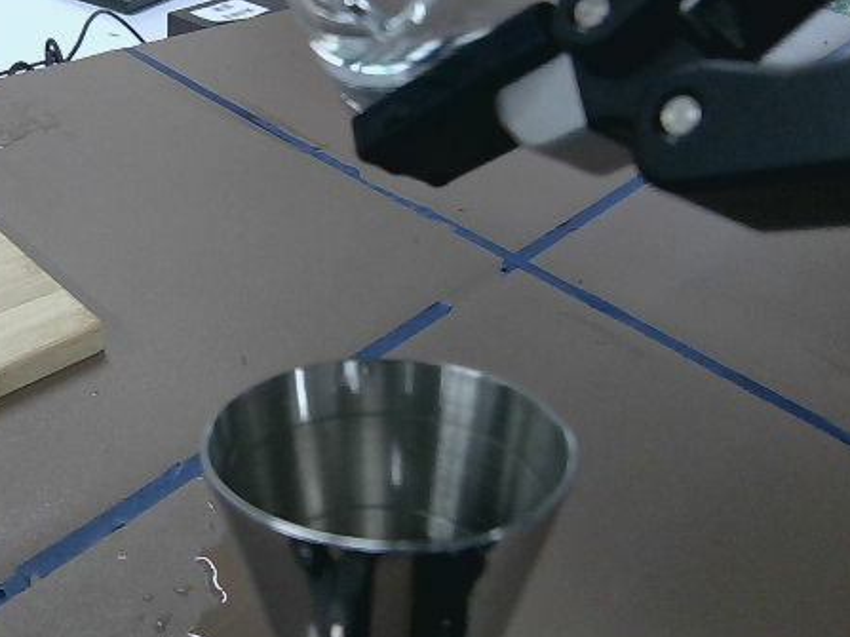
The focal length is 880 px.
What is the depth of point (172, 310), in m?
0.466
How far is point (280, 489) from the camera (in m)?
0.140
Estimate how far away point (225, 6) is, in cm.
97.2
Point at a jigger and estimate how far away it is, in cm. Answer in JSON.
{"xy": [392, 491], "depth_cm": 14.5}
